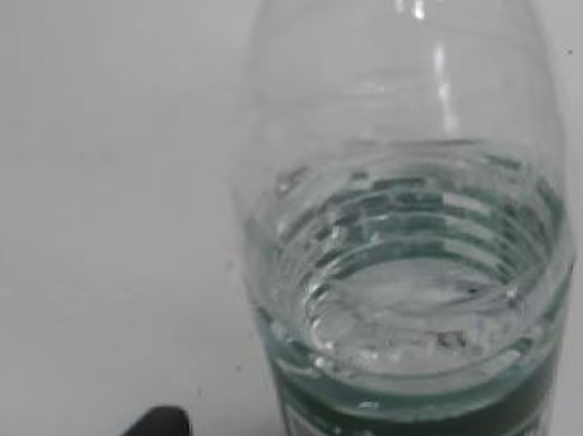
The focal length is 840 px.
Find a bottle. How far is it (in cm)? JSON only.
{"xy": [435, 353], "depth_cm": 13.9}
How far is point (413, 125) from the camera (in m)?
0.322
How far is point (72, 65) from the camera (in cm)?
36.1
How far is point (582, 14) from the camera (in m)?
0.365
